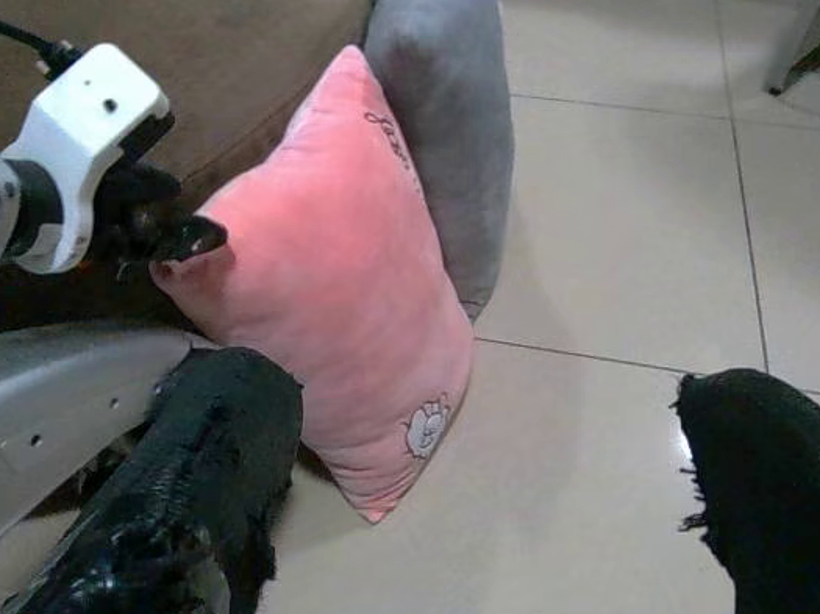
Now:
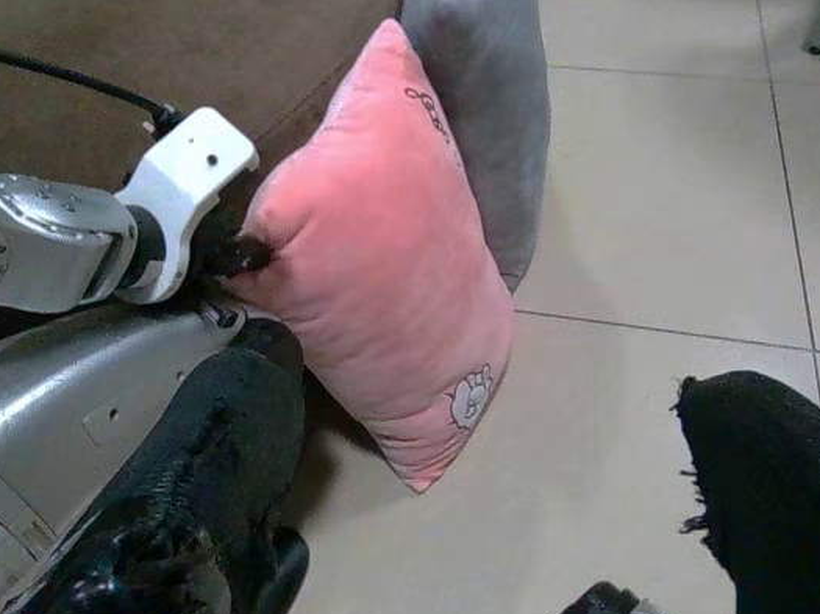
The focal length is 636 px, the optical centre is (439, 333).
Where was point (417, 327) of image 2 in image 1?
[371, 355]
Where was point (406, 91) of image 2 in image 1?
[366, 115]
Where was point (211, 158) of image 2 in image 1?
moved
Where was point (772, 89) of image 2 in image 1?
[733, 128]
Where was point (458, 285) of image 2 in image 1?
[415, 313]
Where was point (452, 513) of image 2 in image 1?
[405, 545]
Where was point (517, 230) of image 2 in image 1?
[480, 258]
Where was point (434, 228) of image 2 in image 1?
[391, 256]
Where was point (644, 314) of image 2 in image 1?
[605, 345]
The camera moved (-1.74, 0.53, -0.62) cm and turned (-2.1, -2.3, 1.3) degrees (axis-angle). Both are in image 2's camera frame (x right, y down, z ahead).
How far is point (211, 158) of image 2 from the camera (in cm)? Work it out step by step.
Match in image 1: it moved, so can't triangulate
Depth: about 36.8 cm
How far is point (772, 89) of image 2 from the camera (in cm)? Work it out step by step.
Match in image 1: (733, 128)
Lens distortion: small
Without the rotation = (733, 128) rotated by (2.1, 2.3, -1.3) degrees = (763, 90)
Disparity in x = 763 - 772 = -9 px, too small to triangulate
Depth: about 103.4 cm
